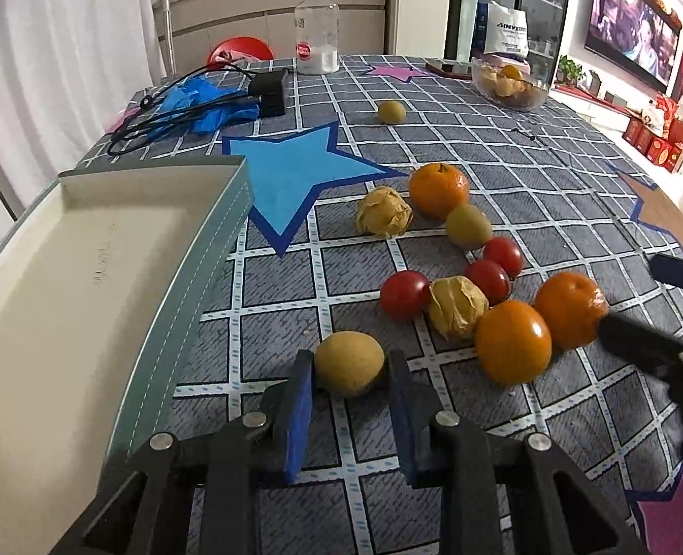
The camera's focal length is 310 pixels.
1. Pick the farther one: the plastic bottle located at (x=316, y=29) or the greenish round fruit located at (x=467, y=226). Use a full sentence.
Looking at the plastic bottle located at (x=316, y=29) and the greenish round fruit located at (x=467, y=226), the one further back is the plastic bottle.
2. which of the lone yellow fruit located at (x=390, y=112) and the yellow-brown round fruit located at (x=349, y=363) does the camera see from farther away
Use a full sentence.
In this photo, of the lone yellow fruit located at (x=390, y=112) and the yellow-brown round fruit located at (x=349, y=363), the more distant one is the lone yellow fruit.
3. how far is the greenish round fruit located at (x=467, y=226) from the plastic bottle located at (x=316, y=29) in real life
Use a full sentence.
From the plastic bottle located at (x=316, y=29) to the greenish round fruit located at (x=467, y=226) it is 0.403m.
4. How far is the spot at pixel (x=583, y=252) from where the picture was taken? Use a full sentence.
Relative to the camera, the spot at pixel (x=583, y=252) sits at a depth of 0.168m.
